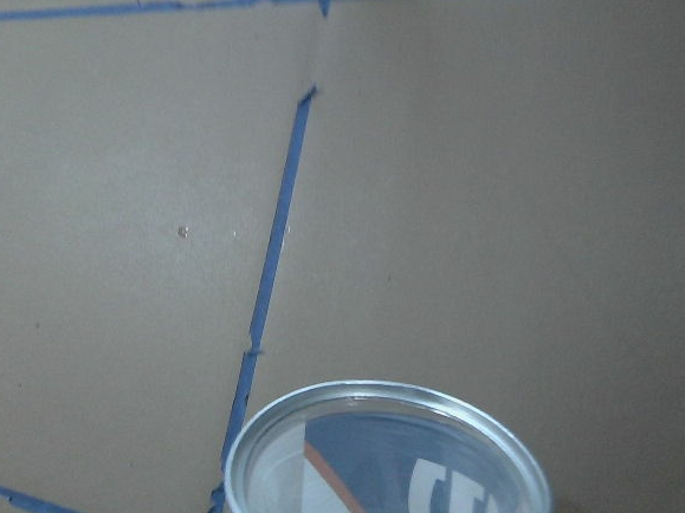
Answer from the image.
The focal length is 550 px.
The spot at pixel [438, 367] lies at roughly 30 cm from the camera.
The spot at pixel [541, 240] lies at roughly 29 cm from the camera.
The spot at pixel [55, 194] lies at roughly 41 cm from the camera.
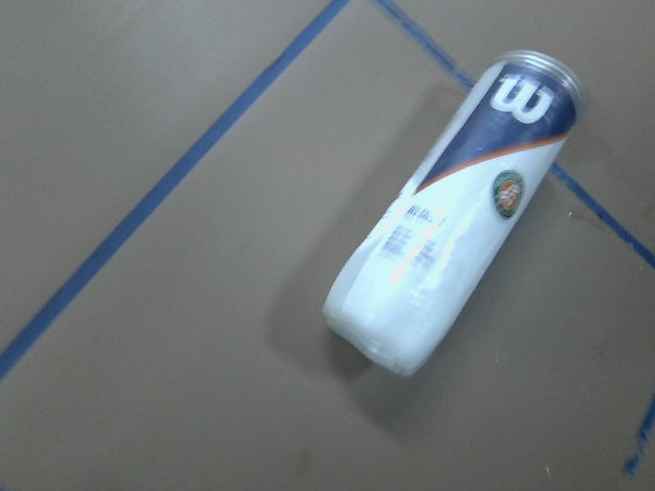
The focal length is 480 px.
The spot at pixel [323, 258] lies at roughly 33 cm from the camera.
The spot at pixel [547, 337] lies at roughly 36 cm from the camera.
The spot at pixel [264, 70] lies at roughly 34 cm from the camera.
